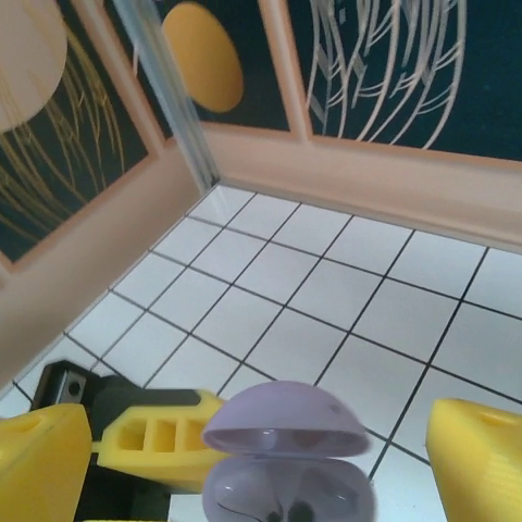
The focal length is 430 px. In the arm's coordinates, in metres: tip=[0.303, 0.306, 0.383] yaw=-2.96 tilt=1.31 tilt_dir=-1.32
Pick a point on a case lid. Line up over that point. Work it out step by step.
Case lid: at (281, 418)
Where the gripper would land: (292, 486)
Offset right in the image: about 0.001 m
Offset up in the image: about 0.012 m
Image right, in the arm's axes = (cos(yaw), sin(yaw)) = (cos(-2.96), sin(-2.96)) = (-0.984, -0.181)
Image up, in the arm's axes = (-sin(yaw), cos(yaw)) = (0.181, -0.984)
Move = offset right * image right + offset up * image up = 0.001 * (-0.984, -0.181) + 0.012 * (0.181, -0.984) = (0.001, -0.012) m
Target = tip + move = (0.303, 0.306) + (0.001, -0.012) = (0.304, 0.294) m
Distance to move = sqrt(0.001^2 + (-0.012)^2) = 0.012 m
Lined up before moving (within 0.02 m)? 0.012 < 0.02, so yes
